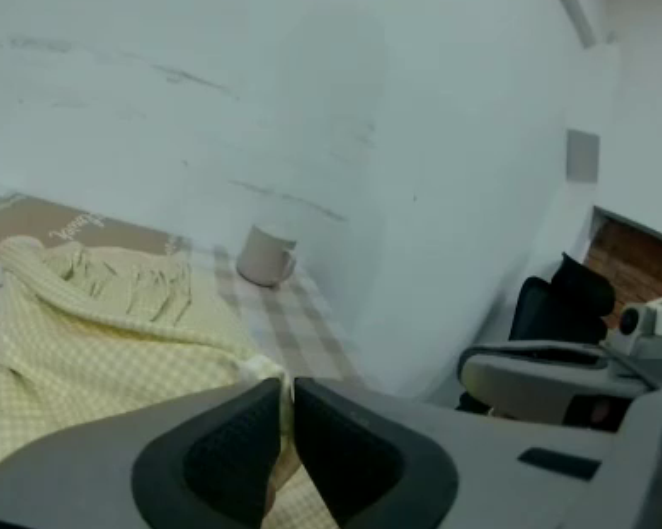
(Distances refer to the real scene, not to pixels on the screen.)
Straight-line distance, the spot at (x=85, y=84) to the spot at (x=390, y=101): 23 inches.
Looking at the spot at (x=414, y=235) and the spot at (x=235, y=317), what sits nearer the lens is the spot at (x=235, y=317).
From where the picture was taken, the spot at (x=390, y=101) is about 20 inches away.
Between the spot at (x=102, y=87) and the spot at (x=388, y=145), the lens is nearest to the spot at (x=102, y=87).
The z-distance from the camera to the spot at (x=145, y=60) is 11 inches.
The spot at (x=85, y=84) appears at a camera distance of 10 inches.
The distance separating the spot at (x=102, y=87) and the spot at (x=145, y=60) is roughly 3 inches.
